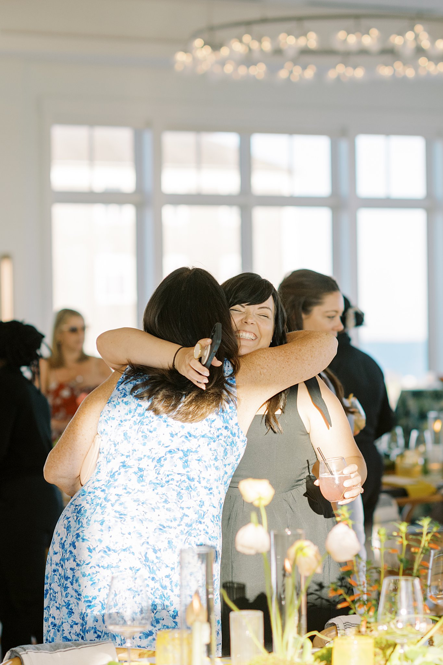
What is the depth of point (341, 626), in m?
2.788
